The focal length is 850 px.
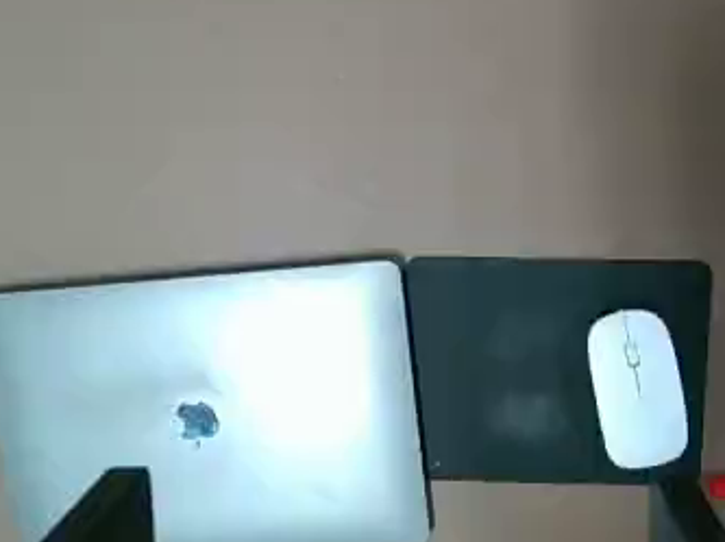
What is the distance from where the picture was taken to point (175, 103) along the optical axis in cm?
58.1

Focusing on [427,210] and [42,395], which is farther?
[42,395]

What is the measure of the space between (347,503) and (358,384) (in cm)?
9.1

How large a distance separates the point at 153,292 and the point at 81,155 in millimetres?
106

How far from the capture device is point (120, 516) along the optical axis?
0.441ft

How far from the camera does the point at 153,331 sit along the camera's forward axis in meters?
0.613

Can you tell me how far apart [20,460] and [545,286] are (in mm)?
400

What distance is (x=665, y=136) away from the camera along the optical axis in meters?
0.538

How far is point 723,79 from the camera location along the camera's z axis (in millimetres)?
524

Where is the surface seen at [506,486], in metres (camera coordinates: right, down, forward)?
(0.104, 0.154, 0.610)

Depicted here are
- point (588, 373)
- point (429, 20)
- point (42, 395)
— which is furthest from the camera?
point (42, 395)

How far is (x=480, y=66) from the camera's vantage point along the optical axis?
54.5 centimetres

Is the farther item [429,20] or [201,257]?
[201,257]

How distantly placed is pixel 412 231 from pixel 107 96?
0.226 metres

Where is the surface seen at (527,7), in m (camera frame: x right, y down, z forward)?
(0.108, -0.172, 0.532)

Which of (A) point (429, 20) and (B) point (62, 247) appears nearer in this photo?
(A) point (429, 20)

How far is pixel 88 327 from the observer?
62.0 cm

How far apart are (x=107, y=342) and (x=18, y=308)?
6.8 centimetres

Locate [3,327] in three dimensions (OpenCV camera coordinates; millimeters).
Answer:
(-252, 39, 630)

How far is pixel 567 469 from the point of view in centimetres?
59.8

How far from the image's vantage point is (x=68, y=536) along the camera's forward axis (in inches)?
4.82

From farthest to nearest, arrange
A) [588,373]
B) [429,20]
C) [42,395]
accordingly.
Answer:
[42,395] > [588,373] > [429,20]

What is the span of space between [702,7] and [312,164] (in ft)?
0.909
